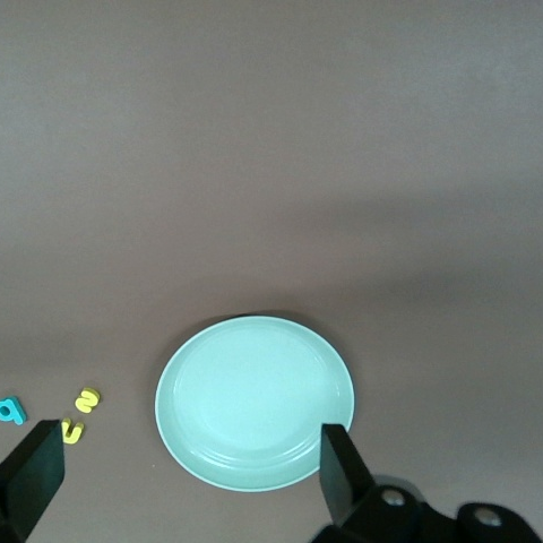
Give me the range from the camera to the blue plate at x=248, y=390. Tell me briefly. 451 mm.
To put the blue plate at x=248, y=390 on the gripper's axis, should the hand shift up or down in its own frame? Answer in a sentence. Shift down.
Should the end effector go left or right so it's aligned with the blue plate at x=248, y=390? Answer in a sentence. The answer is right.
